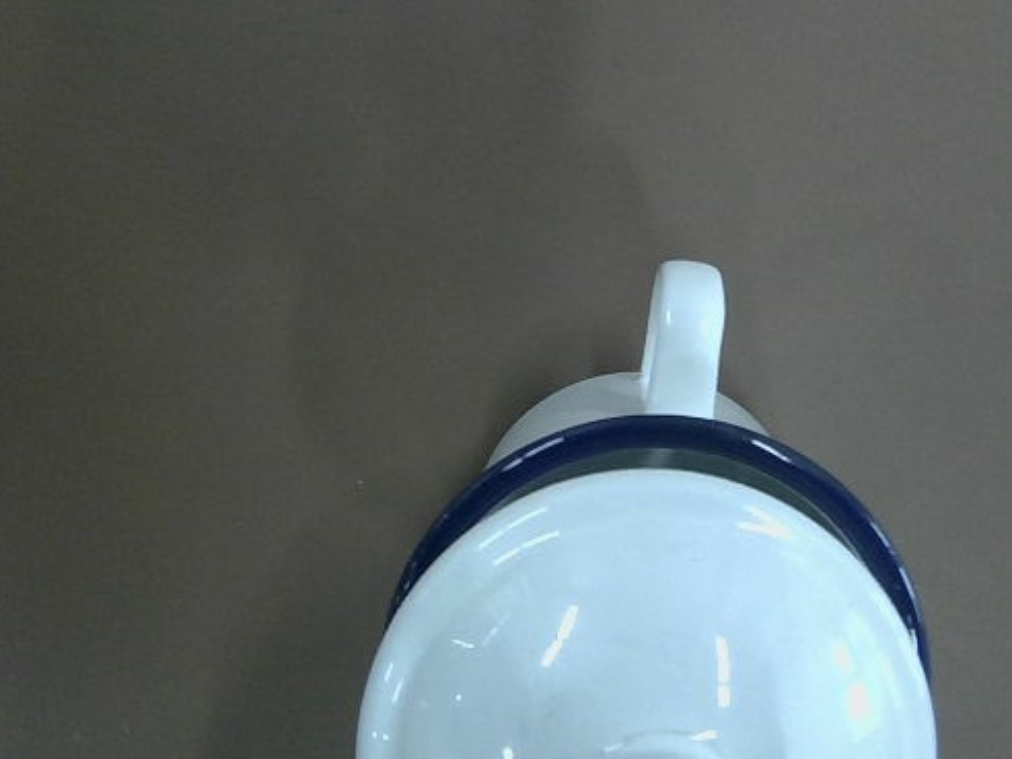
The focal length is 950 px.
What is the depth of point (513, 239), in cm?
28.1
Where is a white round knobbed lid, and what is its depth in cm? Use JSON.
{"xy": [624, 613], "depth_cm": 16.5}
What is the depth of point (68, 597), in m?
0.295
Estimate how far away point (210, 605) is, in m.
0.294
